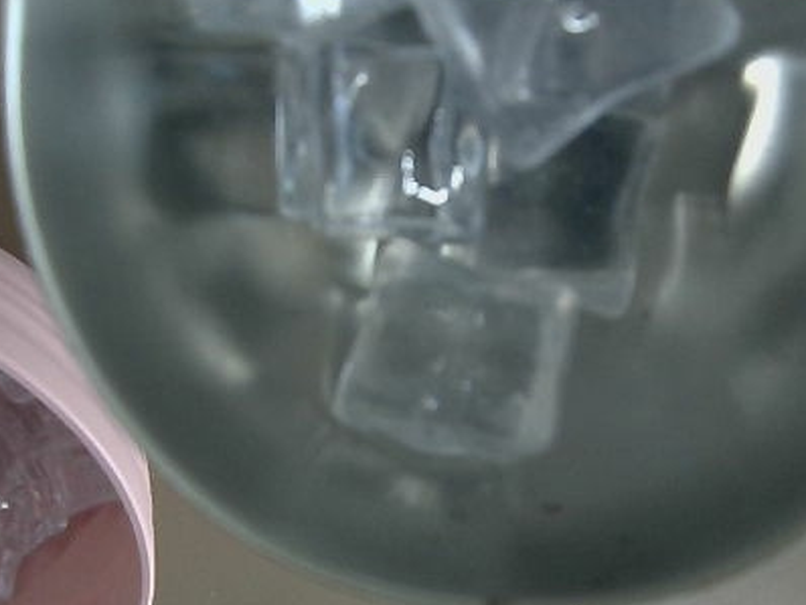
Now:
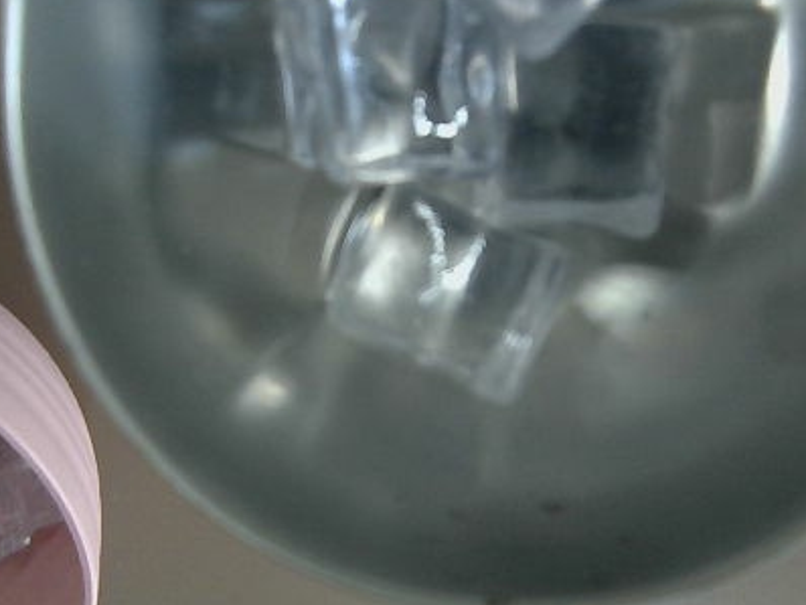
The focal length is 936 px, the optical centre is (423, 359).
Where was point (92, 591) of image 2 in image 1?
[148, 574]
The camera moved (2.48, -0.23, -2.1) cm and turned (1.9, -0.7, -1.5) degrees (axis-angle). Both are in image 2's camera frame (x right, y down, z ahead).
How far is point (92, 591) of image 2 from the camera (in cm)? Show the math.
Same point in image 1: (148, 574)
Lens distortion: small
With the camera's turn undone = (148, 574) rotated by (-1.9, 0.7, 1.5) degrees = (152, 599)
Shift in x = 152 - 92 = 60 px
Pixels from centre = 152 - 423 = -271 px
Depth = (focal length * move right - pixels from centre * move ahead) / shift = (936 * 2.48 - (-271) * (-2.1)) / 60 = (2321.28 - 569.1) / 60 = 1752.18 / 60 = 29.2 cm
